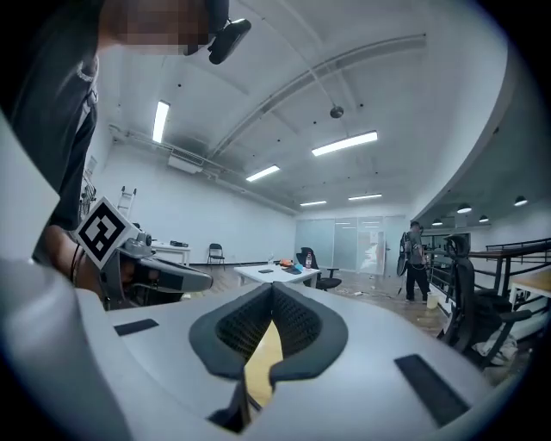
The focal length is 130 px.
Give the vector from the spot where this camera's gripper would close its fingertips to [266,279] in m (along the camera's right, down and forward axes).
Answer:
(-0.057, 0.499, 0.991)

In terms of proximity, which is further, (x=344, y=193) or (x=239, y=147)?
(x=344, y=193)

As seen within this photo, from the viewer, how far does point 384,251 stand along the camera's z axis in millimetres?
4165

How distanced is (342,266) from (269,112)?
6099 mm

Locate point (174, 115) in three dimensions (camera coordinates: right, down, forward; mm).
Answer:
(-2189, -2253, 1989)

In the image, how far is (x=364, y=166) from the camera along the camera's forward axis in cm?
370.0

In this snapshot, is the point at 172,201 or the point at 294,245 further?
the point at 294,245

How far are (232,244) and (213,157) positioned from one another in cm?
309.7

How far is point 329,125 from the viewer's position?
2468 millimetres

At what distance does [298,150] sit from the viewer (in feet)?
11.56

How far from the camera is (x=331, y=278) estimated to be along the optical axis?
2.22m

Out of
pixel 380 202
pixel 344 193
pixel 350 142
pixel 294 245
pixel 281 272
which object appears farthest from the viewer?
pixel 294 245

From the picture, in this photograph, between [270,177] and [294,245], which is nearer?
[270,177]

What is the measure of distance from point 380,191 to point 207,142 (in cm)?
673.9

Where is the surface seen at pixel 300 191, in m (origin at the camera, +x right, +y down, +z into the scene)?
(1.384, -1.380, 6.658)

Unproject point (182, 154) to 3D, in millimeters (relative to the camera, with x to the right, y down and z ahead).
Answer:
(-2486, -1737, 2932)

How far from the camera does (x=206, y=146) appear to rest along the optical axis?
3171 millimetres

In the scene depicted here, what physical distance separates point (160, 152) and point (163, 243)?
9.472 ft

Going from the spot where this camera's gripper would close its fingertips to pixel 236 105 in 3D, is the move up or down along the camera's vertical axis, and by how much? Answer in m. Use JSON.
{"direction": "up", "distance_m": 2.212}

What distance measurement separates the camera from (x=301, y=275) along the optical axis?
1.32m

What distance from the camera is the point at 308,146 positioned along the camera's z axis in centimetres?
332.2

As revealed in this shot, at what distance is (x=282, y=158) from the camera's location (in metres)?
3.99

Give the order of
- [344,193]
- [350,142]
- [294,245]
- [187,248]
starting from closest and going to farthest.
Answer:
[350,142], [187,248], [344,193], [294,245]

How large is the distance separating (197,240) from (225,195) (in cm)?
186.0

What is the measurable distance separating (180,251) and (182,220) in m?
1.81

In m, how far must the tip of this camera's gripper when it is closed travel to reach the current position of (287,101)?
3.04

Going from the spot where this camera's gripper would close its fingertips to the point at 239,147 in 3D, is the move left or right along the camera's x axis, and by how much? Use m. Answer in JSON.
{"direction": "left", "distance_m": 1.016}
